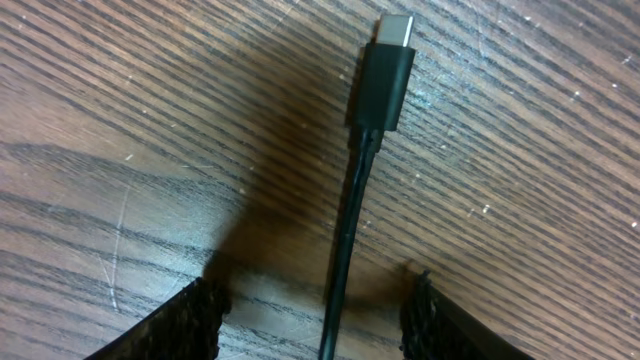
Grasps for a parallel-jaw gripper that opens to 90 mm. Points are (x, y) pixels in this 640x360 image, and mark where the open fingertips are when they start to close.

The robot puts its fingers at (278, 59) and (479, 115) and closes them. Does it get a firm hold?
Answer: Yes

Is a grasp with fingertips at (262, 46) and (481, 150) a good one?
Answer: Yes

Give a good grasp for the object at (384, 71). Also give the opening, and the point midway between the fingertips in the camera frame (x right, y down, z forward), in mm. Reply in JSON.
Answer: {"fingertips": [[275, 68], [480, 116]], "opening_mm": 55, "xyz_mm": [16, -22, 84]}

